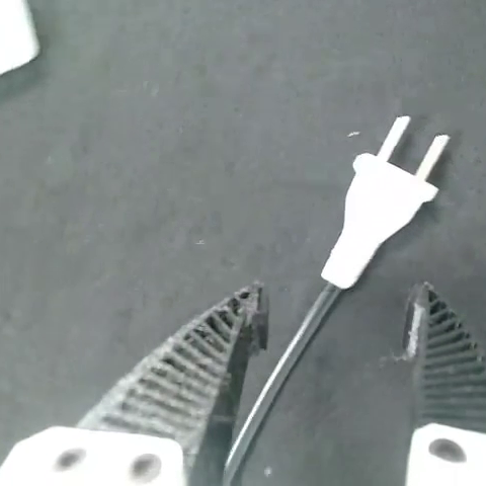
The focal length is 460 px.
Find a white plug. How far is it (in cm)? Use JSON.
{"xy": [387, 194], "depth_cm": 14.8}
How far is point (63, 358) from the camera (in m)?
0.169
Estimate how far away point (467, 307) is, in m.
0.145
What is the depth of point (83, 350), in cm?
16.7
